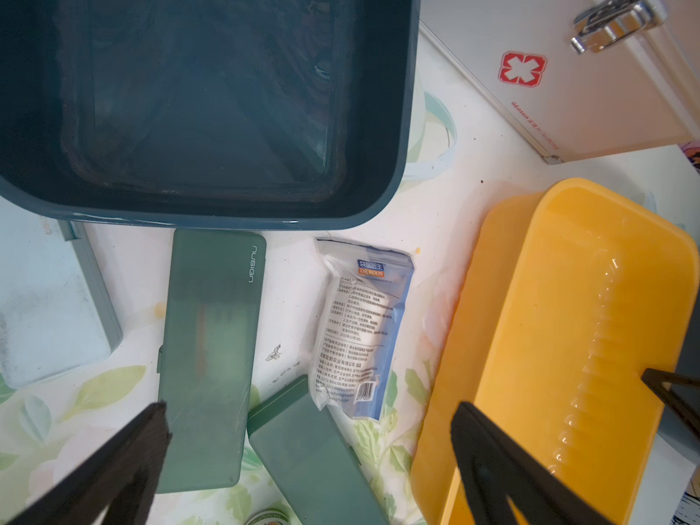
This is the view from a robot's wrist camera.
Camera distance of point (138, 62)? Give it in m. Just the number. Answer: 0.19
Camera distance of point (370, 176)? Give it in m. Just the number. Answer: 0.23
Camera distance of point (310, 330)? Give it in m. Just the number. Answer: 0.28
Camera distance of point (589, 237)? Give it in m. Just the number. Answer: 0.37
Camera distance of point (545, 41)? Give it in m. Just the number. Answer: 0.24
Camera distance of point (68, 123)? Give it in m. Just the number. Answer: 0.18
